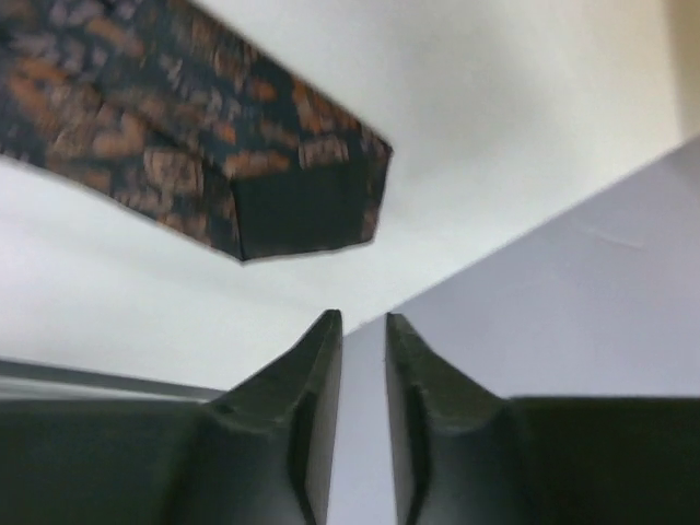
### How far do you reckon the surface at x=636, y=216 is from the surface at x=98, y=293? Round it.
Roughly 25 centimeters.

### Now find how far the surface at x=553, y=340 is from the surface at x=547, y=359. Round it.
My estimate is 1 centimeter.

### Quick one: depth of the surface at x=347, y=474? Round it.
Looks like 31 centimeters.

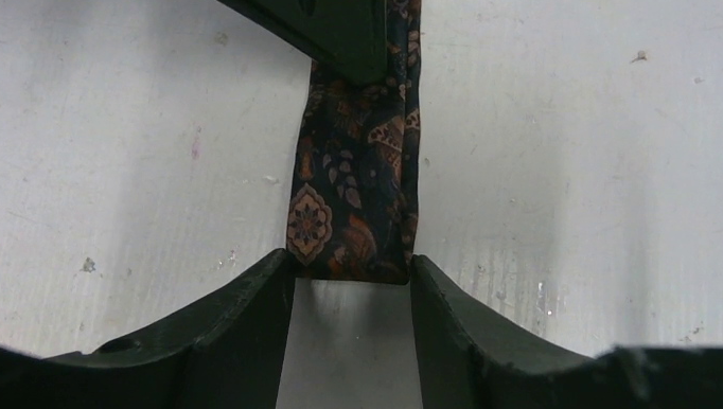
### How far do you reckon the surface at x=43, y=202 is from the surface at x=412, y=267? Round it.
Roughly 13 centimeters.

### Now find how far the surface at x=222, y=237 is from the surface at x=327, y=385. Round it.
My estimate is 6 centimeters.

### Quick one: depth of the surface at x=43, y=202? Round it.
Looks like 16 centimeters.

